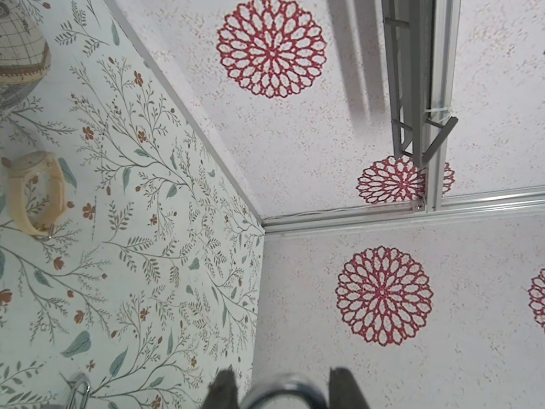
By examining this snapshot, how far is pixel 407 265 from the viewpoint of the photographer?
0.790 meters

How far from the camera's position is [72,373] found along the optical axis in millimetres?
355

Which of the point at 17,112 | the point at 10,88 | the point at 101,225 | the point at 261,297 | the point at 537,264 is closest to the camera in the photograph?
the point at 10,88

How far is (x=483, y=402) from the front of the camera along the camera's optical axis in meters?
0.630

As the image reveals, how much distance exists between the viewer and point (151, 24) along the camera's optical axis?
0.518 metres

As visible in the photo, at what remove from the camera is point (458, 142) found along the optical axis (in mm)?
653

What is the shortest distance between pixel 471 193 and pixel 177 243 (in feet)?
2.109

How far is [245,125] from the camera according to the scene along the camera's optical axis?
678mm

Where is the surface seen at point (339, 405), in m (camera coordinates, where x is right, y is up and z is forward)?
(0.014, -0.038, 0.073)

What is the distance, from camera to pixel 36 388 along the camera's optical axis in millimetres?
321

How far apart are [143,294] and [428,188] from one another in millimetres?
587

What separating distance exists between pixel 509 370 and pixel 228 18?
742 mm

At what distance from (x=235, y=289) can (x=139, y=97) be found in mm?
381

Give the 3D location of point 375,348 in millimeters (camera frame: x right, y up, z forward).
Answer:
(215, -280, 737)

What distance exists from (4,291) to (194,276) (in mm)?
288

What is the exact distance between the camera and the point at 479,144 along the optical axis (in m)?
0.651

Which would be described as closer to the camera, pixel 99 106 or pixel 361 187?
pixel 99 106

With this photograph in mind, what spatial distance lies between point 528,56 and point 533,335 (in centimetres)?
47.1

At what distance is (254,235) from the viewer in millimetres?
826

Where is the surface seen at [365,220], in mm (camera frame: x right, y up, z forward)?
(228, -36, 858)

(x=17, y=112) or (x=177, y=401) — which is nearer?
(x=17, y=112)

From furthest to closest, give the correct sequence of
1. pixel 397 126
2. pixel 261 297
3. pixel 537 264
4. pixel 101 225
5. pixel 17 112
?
1. pixel 261 297
2. pixel 537 264
3. pixel 397 126
4. pixel 101 225
5. pixel 17 112

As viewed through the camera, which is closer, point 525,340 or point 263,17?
point 263,17
